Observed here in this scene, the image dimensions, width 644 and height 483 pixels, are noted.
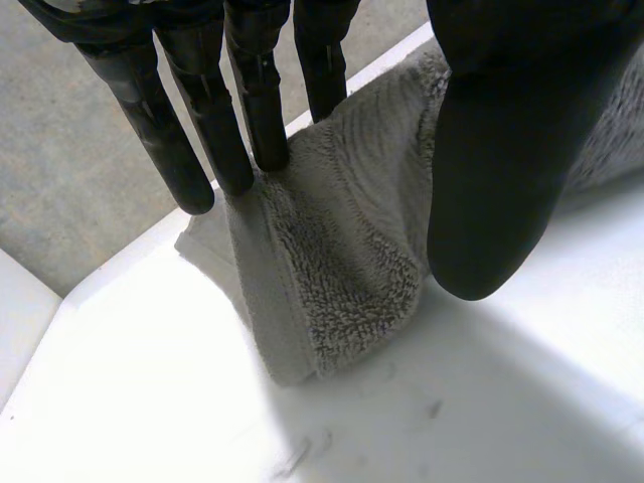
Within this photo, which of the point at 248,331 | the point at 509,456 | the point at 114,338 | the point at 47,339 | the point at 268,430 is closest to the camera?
the point at 509,456

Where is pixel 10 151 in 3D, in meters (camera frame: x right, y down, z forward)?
(-0.442, -0.132, 0.554)

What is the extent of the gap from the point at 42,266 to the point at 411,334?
0.652m

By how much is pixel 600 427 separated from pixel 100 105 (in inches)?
26.28

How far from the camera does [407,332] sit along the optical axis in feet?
0.529

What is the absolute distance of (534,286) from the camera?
5.90 inches

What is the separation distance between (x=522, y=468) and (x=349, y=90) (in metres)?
0.616

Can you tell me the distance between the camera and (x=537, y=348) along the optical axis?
5.11 inches

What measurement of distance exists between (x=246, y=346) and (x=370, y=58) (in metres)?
0.624

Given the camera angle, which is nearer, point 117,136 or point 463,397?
point 463,397

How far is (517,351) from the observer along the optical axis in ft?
0.436

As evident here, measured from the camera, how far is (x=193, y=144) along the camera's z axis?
63.5 centimetres

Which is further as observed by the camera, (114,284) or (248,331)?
(114,284)

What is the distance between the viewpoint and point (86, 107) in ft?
1.868

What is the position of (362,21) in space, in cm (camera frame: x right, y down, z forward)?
(6.8, -38.2, 67.2)

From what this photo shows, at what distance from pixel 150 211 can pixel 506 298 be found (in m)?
0.608

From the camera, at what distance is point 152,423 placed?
213 mm

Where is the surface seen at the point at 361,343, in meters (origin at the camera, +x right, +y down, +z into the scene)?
(0.016, 0.040, 0.160)

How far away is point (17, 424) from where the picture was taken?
32.6 cm

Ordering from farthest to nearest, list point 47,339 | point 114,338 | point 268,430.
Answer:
point 47,339 > point 114,338 > point 268,430

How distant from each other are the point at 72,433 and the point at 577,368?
11.50 inches

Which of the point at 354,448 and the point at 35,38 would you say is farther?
the point at 35,38

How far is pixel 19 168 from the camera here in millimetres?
563
